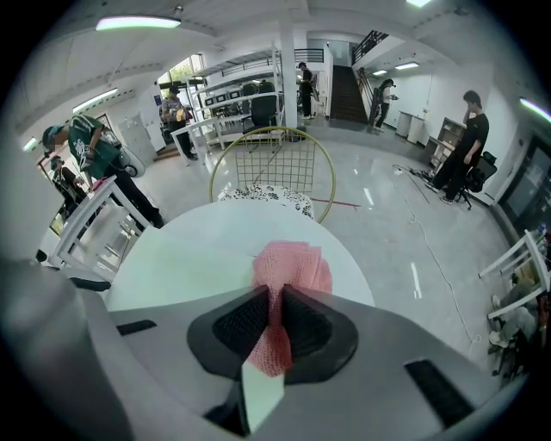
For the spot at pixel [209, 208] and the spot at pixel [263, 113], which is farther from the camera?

the spot at pixel [263, 113]

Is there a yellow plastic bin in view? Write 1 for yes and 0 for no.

0

